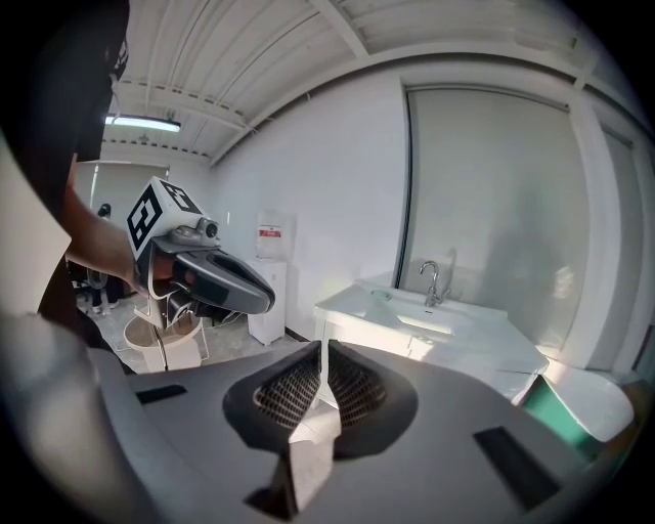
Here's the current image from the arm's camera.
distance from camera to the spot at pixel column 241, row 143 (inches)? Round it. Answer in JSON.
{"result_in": 78}

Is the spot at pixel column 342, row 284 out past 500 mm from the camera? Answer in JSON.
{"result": true}

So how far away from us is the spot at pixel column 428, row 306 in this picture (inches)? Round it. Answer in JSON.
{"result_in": 30}

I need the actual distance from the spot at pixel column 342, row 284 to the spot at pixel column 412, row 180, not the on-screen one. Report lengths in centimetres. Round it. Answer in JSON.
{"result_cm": 90}

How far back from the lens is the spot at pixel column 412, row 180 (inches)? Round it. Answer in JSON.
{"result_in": 36}

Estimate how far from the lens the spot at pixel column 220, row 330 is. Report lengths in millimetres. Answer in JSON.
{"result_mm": 1393}

